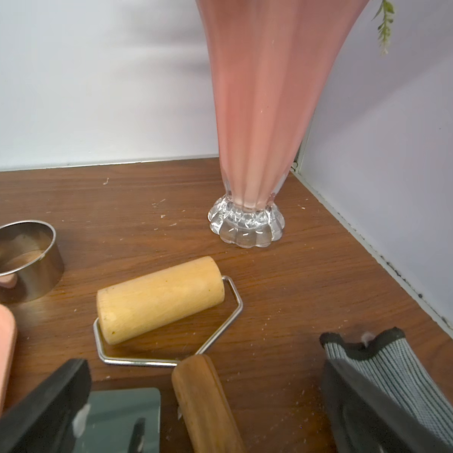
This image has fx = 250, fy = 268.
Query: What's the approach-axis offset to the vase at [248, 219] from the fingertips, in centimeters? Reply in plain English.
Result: The vase at [248, 219]: 20.5 cm.
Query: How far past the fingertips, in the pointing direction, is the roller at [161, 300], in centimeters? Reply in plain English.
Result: About 8.4 cm.
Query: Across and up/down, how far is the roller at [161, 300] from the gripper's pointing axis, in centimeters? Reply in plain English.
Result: Move the gripper 2.5 cm to the left and 4.0 cm down.
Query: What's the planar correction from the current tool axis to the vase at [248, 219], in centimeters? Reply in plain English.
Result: To center the vase at [248, 219] on the tool axis, the gripper moves 6.1 cm to the right and 3.2 cm down.
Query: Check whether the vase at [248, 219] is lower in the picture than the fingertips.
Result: No.
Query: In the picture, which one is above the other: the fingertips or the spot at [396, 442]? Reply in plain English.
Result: In the picture, the fingertips are above the spot at [396, 442].
